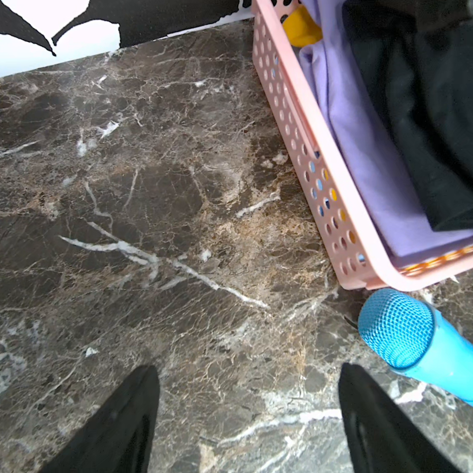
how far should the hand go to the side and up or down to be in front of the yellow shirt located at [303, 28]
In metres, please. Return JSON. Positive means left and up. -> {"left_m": -0.051, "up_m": 0.119}
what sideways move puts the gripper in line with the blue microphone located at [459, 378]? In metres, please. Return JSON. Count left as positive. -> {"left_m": -0.133}
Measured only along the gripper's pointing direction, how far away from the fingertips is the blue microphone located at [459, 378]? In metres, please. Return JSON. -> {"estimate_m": 0.052}
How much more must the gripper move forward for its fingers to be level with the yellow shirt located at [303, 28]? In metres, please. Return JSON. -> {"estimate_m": 0.236}
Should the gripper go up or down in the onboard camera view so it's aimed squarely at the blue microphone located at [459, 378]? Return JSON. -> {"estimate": "down"}
